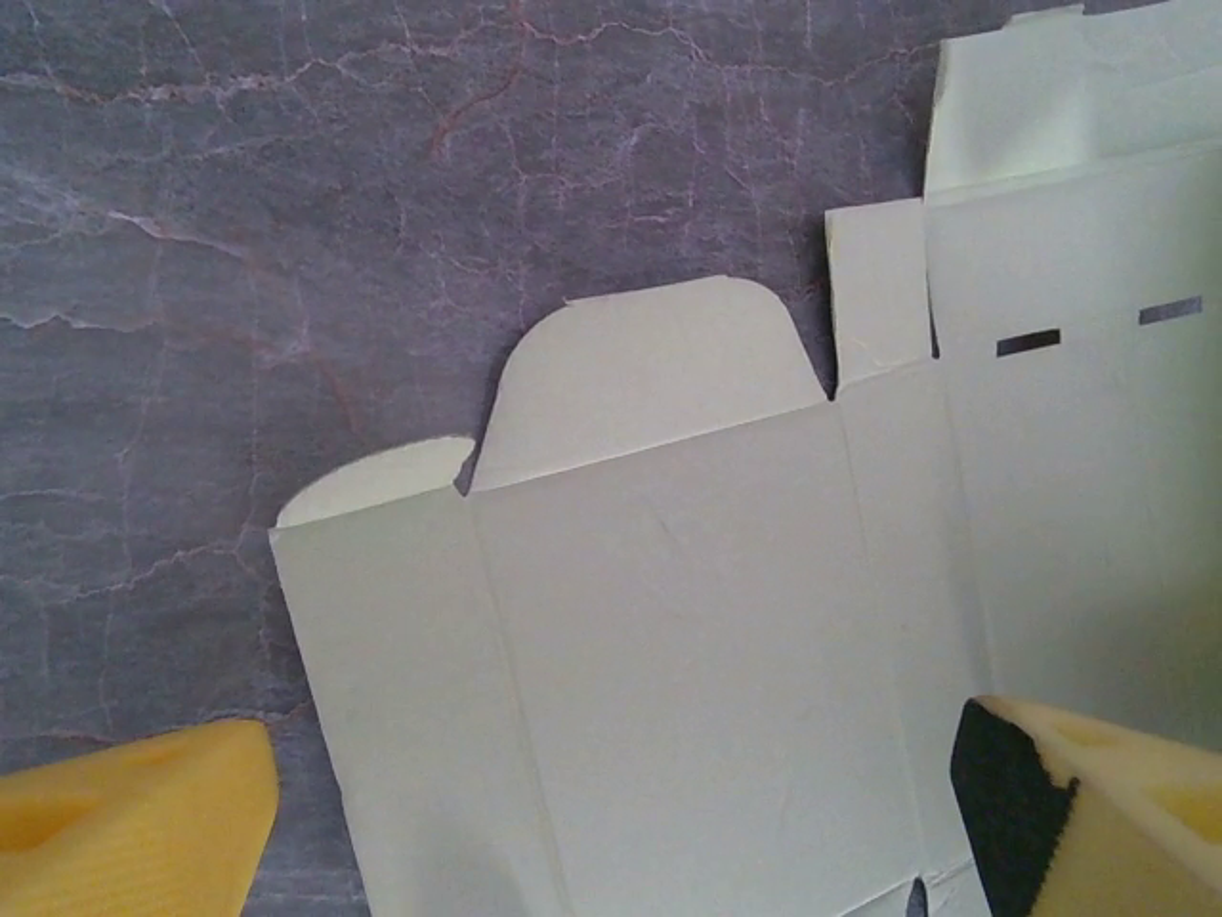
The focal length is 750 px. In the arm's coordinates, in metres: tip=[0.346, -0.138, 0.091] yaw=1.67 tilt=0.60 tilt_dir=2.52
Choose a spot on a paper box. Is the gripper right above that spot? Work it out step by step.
Paper box: at (659, 673)
Going straight down, the gripper lands at: (468, 615)
Offset right in the picture ≈ 0.047 m
Offset up in the picture ≈ -0.019 m
Picture right, in the arm's axes = (cos(yaw), sin(yaw)) = (cos(1.67), sin(1.67)) = (-0.099, 0.995)
Picture up, in the arm's axes = (-sin(yaw), cos(yaw)) = (-0.995, -0.099)
Move = offset right * picture right + offset up * picture up = 0.047 * (-0.099, 0.995) + (-0.019) * (-0.995, -0.099) = (0.014, 0.049) m
Goal = tip + move = (0.346, -0.138) + (0.014, 0.049) = (0.360, -0.089) m
Distance to move = sqrt(0.014^2 + 0.049^2) = 0.051 m
Lined up (within 0.02 m)? 0.051 >= 0.02, so no
